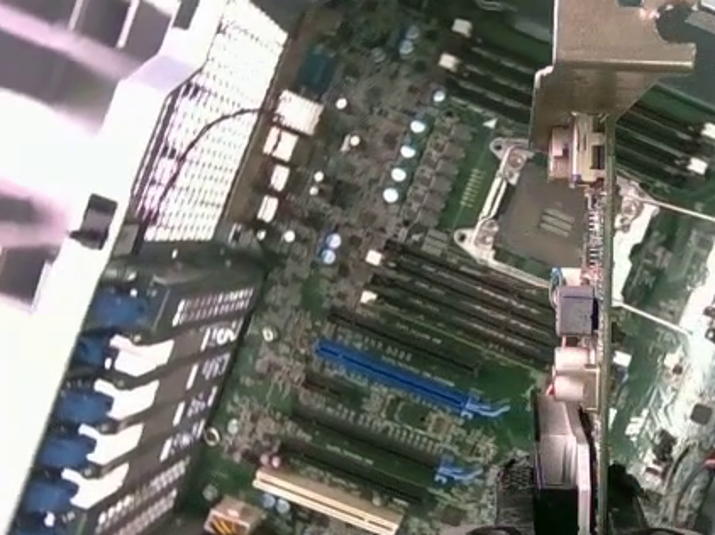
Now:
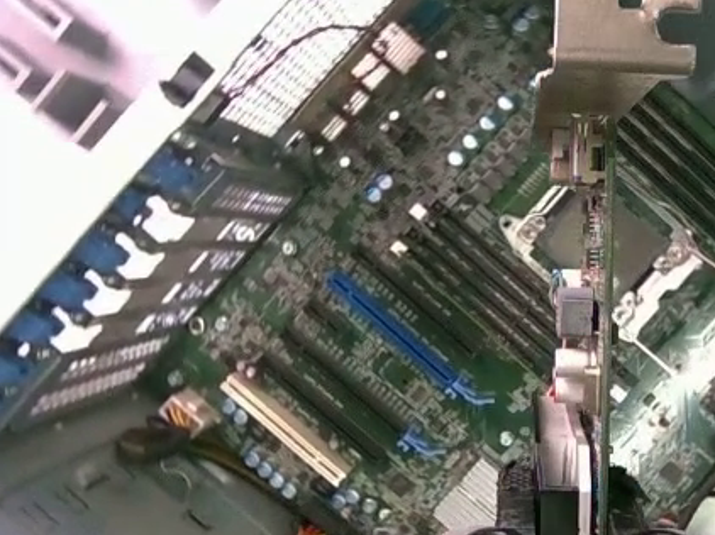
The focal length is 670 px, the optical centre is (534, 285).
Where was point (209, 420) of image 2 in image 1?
[255, 519]
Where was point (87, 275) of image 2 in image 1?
[81, 430]
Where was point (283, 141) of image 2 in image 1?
[225, 238]
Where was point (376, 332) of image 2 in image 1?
[379, 383]
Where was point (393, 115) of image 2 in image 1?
[319, 176]
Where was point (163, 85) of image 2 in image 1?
[75, 235]
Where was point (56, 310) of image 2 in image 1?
[65, 473]
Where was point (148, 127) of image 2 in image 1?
[79, 279]
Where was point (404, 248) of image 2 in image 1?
[373, 295]
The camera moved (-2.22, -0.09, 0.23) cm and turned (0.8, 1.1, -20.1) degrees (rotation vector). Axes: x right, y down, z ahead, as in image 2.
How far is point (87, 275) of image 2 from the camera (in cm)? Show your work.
Same point in image 1: (81, 430)
Lens distortion: small
Corrected for the turn = (81, 430) rotated by (-0.8, -1.1, 20.1) degrees = (37, 272)
Disparity in x = 37 − 87 = -50 px
Pixels from centre = 37 − 534 = -497 px
Depth = (focal length × move right − pixels from centre × move ahead) / disparity = (670 × (-2.22) − (-497) × 0.23) / (-50) = (-1487.4 − (-114.31)) / (-50) = -1373.09 / (-50) = 27.5 cm
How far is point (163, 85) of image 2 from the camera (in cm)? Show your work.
Same point in image 1: (75, 235)
Lens distortion: small
Corrected for the turn = (75, 235) rotated by (-0.8, -1.1, 20.1) degrees = (102, 85)
Disparity in x = 102 − 163 = -61 px
Pixels from centre = 102 − 534 = -432 px
Depth = (focal length × move right − pixels from centre × move ahead) / disparity = (670 × (-2.22) − (-432) × 0.23) / (-61) = (-1487.4 − (-99.36)) / (-61) = -1388.04 / (-61) = 22.8 cm
